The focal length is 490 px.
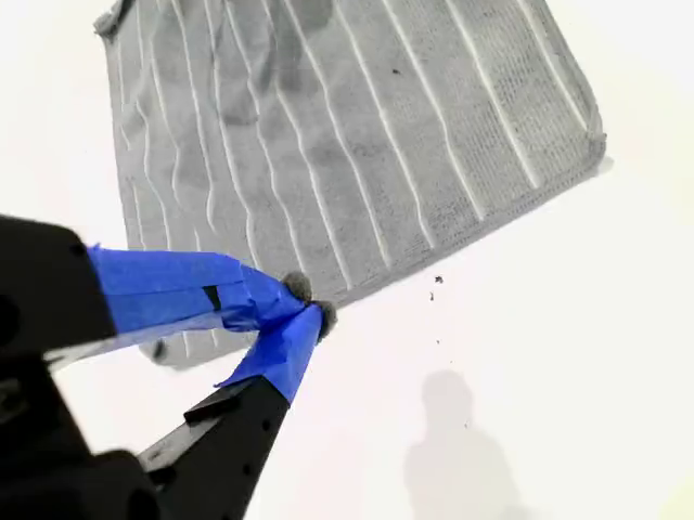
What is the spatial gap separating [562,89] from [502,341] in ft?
0.350

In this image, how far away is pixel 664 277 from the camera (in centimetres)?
17.8

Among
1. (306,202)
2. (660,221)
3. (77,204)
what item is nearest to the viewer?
(660,221)

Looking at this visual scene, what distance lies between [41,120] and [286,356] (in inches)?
19.30

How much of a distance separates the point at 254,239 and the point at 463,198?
0.432ft

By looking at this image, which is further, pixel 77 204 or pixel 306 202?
pixel 77 204

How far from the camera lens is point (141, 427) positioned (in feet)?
1.129

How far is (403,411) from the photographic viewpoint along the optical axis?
228 mm

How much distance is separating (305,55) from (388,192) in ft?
0.333

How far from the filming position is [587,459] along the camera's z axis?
7.27 inches

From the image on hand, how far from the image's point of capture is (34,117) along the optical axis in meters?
0.489

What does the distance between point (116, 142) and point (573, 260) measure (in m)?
0.359

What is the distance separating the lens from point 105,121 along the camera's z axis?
0.413 metres

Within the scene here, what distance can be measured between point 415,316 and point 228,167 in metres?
0.163

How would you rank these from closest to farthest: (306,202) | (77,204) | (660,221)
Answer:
1. (660,221)
2. (306,202)
3. (77,204)

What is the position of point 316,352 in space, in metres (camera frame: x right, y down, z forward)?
(-0.018, 0.050, 0.260)

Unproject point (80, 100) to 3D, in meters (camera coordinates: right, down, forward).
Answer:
(-0.241, -0.142, 0.439)

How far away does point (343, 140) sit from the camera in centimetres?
26.4

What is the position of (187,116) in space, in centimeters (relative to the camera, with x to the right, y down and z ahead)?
(-11.5, -10.0, 34.5)

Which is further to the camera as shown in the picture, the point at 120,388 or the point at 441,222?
the point at 120,388

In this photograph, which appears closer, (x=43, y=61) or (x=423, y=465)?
(x=423, y=465)

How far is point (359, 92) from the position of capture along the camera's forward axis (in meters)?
0.260

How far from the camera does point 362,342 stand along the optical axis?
0.800 feet
